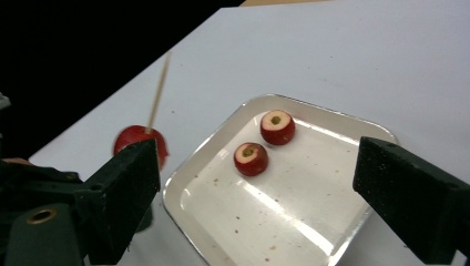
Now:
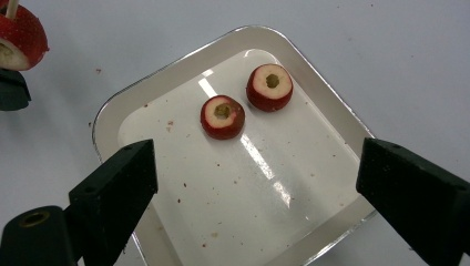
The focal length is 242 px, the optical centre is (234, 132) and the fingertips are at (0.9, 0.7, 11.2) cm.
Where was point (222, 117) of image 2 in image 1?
[249, 155]
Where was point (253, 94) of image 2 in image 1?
[265, 133]
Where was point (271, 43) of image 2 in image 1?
[269, 104]
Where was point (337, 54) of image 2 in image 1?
[320, 91]
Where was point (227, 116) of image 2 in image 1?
[252, 153]
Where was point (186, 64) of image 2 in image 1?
[216, 138]
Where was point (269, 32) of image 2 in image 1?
[265, 97]
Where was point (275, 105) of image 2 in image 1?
[284, 134]
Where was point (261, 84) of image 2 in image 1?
[268, 125]
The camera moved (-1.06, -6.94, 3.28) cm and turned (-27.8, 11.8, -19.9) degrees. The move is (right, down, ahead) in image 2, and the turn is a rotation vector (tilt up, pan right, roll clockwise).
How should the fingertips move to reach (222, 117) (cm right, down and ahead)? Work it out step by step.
Match in image 1: (249, 155)
Lens distortion: small
Without the rotation = (249, 155) rotated by (27.8, -11.8, 19.9) degrees = (211, 29)
Disparity in y = 29 - 117 = -88 px
Pixels from centre = 29 - 132 = -103 px
Depth = (focal length * move down - pixels from centre * move ahead) / disparity = (242 * (-6.94) - (-103) * 3.28) / (-88) = (-1679.48 - (-337.84)) / (-88) = -1341.64 / (-88) = 15.2 cm
Right of the camera = (x - centre x) * depth / focal length = (222 - 234) * 15.2 / 242 = -0.8 cm
Down from the camera = (y - centre y) * depth / focal length = (117 - 132) * 15.2 / 242 = -0.9 cm
From the fingertips = (right, down, depth) - fingertips = (-0.8, -0.9, 15.2) - (0.9, 0.7, 11.2) = (-1.7, -1.6, 4.0) cm
Would closing now pinch that exact spot? no
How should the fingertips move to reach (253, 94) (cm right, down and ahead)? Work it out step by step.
Match in image 1: (265, 133)
Lens distortion: small
Without the rotation = (265, 133) rotated by (27.8, -11.8, 19.9) degrees = (235, 11)
Disparity in y = 11 - 94 = -83 px
Pixels from centre = 11 - 132 = -121 px
Depth = (focal length * move down - pixels from centre * move ahead) / disparity = (242 * (-6.94) - (-121) * 3.28) / (-83) = (-1679.48 - (-396.88)) / (-83) = -1282.6 / (-83) = 15.5 cm
Right of the camera = (x - centre x) * depth / focal length = (253 - 234) * 15.5 / 242 = 1.2 cm
Down from the camera = (y - centre y) * depth / focal length = (94 - 132) * 15.5 / 242 = -2.4 cm
From the fingertips = (right, down, depth) - fingertips = (1.2, -2.4, 15.5) - (0.9, 0.7, 11.2) = (0.3, -3.1, 4.3) cm
Would closing now pinch that exact spot? no
